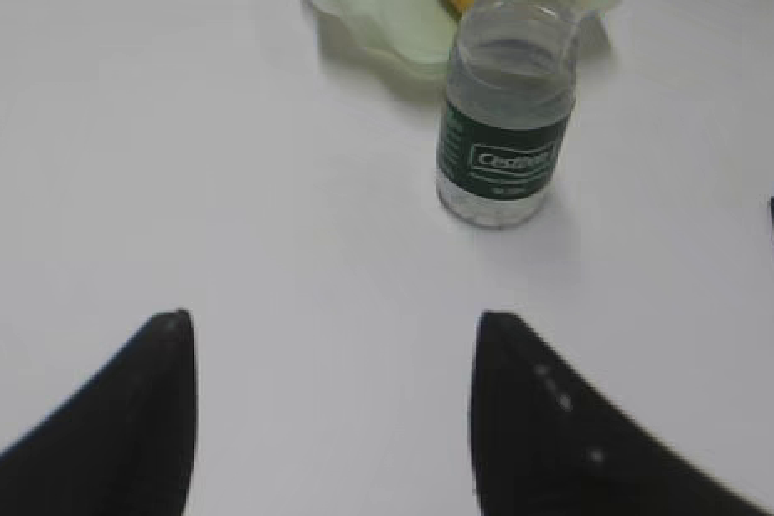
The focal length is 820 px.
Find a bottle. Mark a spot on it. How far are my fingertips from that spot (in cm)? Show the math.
Where the fingertips would meet: pixel (328, 367), depth ≈ 12.0 cm
Bottle: pixel (511, 79), depth ≈ 37.1 cm
Ahead = object depth - fingertip depth = 37.1 - 12.0 = 25.1 cm
Right of the fingertips ≈ 8.7 cm
Down from the fingertips ≈ -6.4 cm
Distance = √(ahead² + right² + down²) = √(25.1² + 8.7² + (-6.4)²) = 27.3 cm
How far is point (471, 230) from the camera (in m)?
0.44
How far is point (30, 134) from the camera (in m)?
0.49
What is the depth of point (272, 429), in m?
0.37
